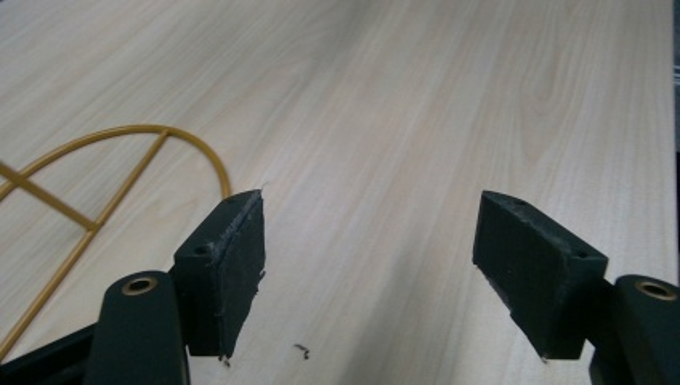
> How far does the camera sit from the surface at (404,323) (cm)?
15.7
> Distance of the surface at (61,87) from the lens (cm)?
27.4
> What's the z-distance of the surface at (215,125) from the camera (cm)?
23.5
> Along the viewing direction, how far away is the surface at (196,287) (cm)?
7.0
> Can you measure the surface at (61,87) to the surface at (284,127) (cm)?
19.5
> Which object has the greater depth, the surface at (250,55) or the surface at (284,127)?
surface at (250,55)
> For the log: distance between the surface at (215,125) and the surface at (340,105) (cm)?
8.6
